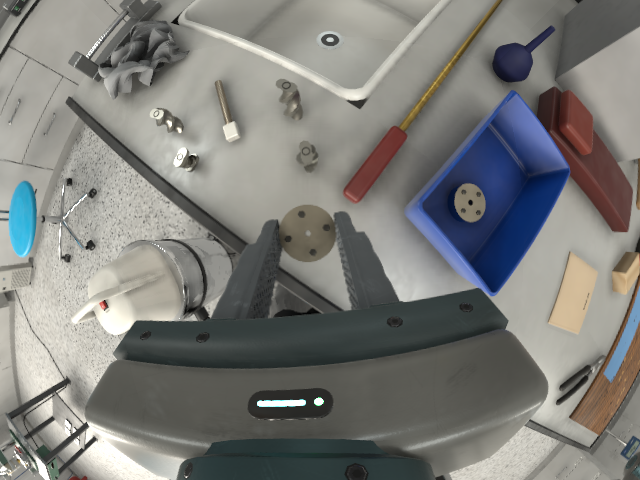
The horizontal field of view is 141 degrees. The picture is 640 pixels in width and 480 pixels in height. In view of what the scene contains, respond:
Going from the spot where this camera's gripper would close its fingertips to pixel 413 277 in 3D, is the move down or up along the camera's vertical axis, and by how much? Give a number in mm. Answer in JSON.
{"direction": "down", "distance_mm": 52}

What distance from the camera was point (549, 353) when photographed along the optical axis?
0.29 m

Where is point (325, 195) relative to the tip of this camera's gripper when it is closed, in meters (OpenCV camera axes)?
(0.016, -0.040, 0.074)

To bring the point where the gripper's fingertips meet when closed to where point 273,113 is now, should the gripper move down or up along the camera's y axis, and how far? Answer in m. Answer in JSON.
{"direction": "up", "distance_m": 0.141}

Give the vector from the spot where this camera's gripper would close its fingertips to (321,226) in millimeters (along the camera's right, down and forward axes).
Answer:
(11, -2, -11)

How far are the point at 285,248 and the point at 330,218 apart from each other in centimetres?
4.1

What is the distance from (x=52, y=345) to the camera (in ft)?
4.08

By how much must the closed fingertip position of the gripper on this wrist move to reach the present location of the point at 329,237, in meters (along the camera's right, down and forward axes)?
(0.017, 0.006, -0.011)

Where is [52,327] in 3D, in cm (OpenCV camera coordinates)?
(-221.2, 72.4, 123.4)

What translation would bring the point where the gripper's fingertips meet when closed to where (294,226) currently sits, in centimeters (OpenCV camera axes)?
(-1.0, -0.2, -1.1)

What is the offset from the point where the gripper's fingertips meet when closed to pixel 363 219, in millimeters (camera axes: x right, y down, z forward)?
(58, -14, 74)

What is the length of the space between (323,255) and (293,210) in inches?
1.62

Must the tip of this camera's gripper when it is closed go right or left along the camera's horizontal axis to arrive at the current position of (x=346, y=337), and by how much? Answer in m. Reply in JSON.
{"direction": "right", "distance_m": 0.017}

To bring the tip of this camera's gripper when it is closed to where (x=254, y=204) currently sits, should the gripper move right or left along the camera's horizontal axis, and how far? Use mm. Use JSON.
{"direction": "left", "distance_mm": 63}

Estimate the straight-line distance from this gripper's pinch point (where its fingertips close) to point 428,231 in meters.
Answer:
0.12

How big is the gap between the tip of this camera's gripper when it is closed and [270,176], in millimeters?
107

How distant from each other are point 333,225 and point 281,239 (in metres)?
0.04

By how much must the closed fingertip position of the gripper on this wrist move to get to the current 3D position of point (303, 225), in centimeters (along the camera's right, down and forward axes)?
(-0.3, -0.3, -1.1)

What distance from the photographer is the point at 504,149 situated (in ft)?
0.89

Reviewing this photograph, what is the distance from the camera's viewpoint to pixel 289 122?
278 mm
